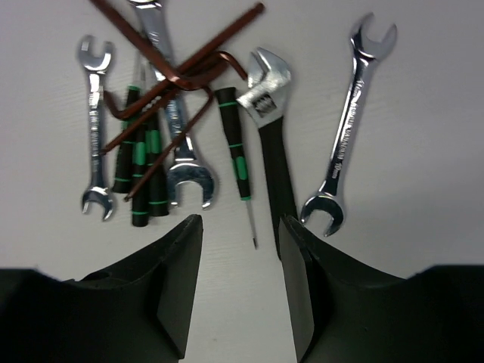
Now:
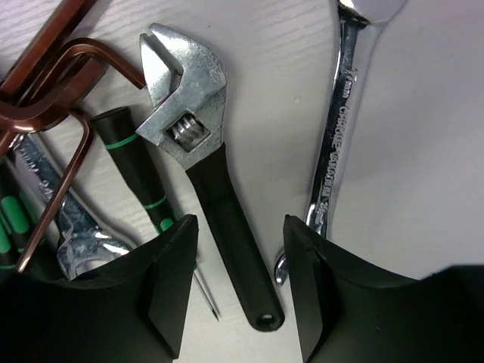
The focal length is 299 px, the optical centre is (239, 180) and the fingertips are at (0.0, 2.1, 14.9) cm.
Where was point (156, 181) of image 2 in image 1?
[239, 132]
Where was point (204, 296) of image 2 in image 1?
[251, 227]
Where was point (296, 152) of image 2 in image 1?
[325, 127]
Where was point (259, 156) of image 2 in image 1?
[302, 127]
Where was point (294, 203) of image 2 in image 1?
[320, 159]
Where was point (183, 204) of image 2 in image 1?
[251, 151]
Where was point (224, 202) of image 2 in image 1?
[276, 153]
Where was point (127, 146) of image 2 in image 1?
[230, 106]
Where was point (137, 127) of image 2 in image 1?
[237, 98]
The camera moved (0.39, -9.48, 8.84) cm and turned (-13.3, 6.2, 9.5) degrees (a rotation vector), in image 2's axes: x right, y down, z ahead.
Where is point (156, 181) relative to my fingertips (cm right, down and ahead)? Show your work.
In image 1: (239, 132)
Lens distortion: small
With the camera's turn undone = (239, 132) rotated by (13.3, -6.2, -9.5) degrees = (191, 60)
Shift in y = 60 - 181 = -121 px
Pixels from centre = 60 - 180 = -120 px
Depth = (focal length · move down - pixels from centre · move ahead) / shift = (299 · (-9.48) - (-120) · 8.84) / (-121) = (-2834.52 - (-1060.8)) / (-121) = -1773.72 / (-121) = 14.7 cm
Right of the camera = (x - centre x) · depth / focal length = (156 - 239) · 14.7 / 299 = -4.1 cm
Down from the camera = (y - centre y) · depth / focal length = (181 - 180) · 14.7 / 299 = 0.0 cm
Offset = (right, down, depth) - fingertips = (-4.1, 0.0, 14.7) - (0.0, 2.1, 14.9) = (-4.1, -2.1, -0.2) cm
Between the fingers? maybe
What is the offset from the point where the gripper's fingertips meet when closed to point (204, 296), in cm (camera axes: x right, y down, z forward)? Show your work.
In image 1: (251, 227)
Lens distortion: small
With the camera's turn undone = (251, 227) rotated by (13.3, -6.2, -9.5) degrees = (220, 158)
Shift in y = 158 - 296 = -138 px
Pixels from centre = 158 - 180 = -22 px
Depth = (focal length · move down - pixels from centre · move ahead) / shift = (299 · (-9.48) - (-22) · 8.84) / (-138) = (-2834.52 - (-194.48)) / (-138) = -2640.04 / (-138) = 19.1 cm
Right of the camera = (x - centre x) · depth / focal length = (204 - 239) · 19.1 / 299 = -2.2 cm
Down from the camera = (y - centre y) · depth / focal length = (296 - 180) · 19.1 / 299 = 7.4 cm
Offset = (right, down, depth) - fingertips = (-2.2, 7.4, 19.1) - (0.0, 2.1, 14.9) = (-2.2, 5.3, 4.2) cm
Between the fingers? no
